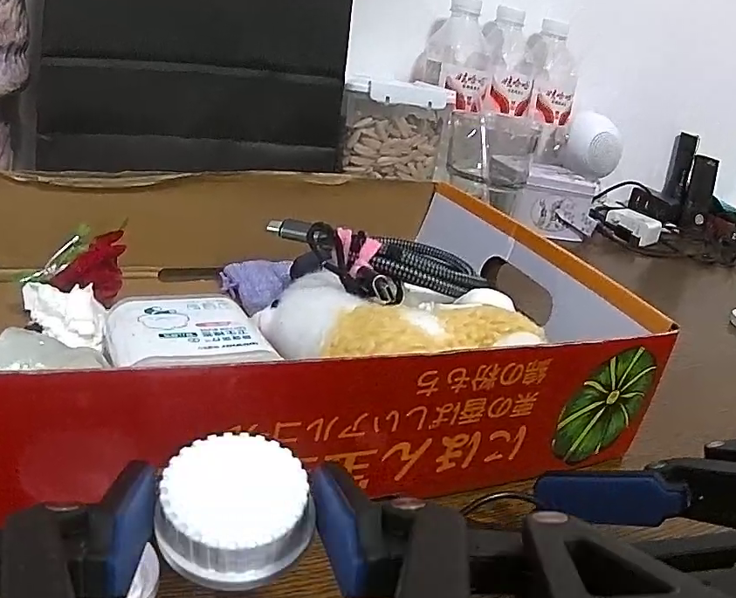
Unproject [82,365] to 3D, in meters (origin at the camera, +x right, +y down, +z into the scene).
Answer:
(-0.097, 0.023, 0.207)

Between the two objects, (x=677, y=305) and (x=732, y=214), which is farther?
(x=732, y=214)

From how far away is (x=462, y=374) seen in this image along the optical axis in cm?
21.9

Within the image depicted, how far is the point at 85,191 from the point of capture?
0.358 m

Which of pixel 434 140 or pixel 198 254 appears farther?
pixel 434 140

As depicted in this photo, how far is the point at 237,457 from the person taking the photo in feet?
0.492

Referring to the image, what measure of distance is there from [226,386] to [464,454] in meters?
0.105

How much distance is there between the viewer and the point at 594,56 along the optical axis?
757 millimetres

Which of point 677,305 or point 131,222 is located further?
point 677,305

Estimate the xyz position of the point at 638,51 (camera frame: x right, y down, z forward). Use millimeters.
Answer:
(375, -324, 779)

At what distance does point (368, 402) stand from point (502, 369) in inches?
2.05

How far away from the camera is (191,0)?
47.6 cm

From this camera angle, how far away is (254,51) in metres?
0.510

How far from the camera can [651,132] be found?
2.756 ft

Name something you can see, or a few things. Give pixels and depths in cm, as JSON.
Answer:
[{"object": "black paper bag", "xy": [200, 21], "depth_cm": 48.5}, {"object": "red cardboard box", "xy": [331, 422], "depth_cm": 20.5}, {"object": "white ribbed cap", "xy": [235, 501], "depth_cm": 14.0}]

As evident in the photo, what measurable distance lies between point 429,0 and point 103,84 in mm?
368

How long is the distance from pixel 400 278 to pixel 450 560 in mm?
224

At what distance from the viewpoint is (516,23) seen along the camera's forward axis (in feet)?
2.204
